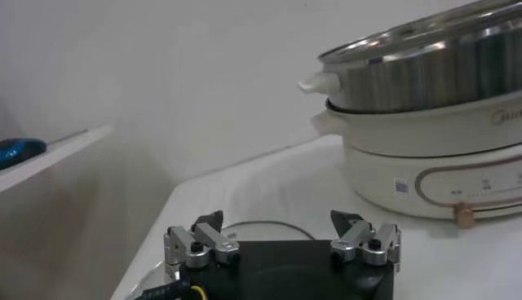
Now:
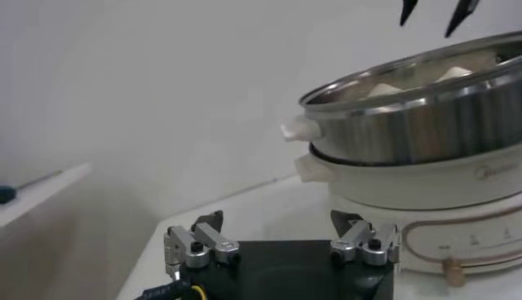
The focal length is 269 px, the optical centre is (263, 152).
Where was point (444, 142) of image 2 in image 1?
[462, 85]
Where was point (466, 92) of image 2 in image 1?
[487, 33]
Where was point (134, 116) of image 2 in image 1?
[153, 81]
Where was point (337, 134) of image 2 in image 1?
[354, 84]
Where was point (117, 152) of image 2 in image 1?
[136, 117]
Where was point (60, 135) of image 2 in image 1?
[83, 99]
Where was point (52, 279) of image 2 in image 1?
[79, 236]
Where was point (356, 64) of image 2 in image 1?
[374, 30]
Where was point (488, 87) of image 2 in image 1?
[511, 28]
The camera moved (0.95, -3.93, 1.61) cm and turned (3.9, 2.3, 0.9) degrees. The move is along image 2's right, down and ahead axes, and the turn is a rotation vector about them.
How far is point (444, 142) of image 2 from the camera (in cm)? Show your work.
Match in image 1: (462, 85)
Lens distortion: small
With the camera's turn undone = (462, 85) rotated by (-3.9, -2.3, -0.9) degrees = (442, 103)
Disparity in y = 103 - 142 = -39 px
Pixels from centre = 103 - 152 = -49 px
Depth = (focal length * move down - pixels from centre * move ahead) / disparity = (269 * (-3.93) - (-49) * 1.61) / (-39) = (-1057.17 - (-78.89)) / (-39) = -978.28 / (-39) = 25.1 cm
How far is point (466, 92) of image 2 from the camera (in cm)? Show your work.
Match in image 1: (487, 33)
Lens distortion: small
With the camera's turn undone = (487, 33) rotated by (-3.9, -2.3, -0.9) degrees = (462, 54)
Disparity in y = 54 - 92 = -38 px
Pixels from centre = 54 - 152 = -98 px
Depth = (focal length * move down - pixels from centre * move ahead) / disparity = (269 * (-3.93) - (-98) * 1.61) / (-38) = (-1057.17 - (-157.78)) / (-38) = -899.39 / (-38) = 23.7 cm
